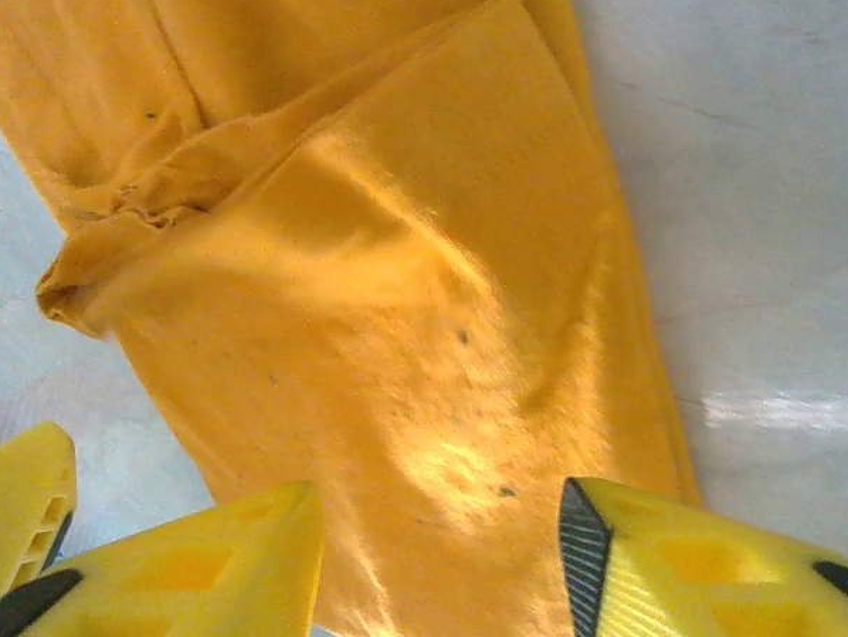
### how much further forward from the fingertips to the cloth at pixel 326,179
In cm, please. Roughly is fine.
6 cm

### In the wrist view, how should the gripper be shifted to sit in line with the cloth at pixel 326,179 (cm)? Roughly is fine.
left by 3 cm, up by 4 cm

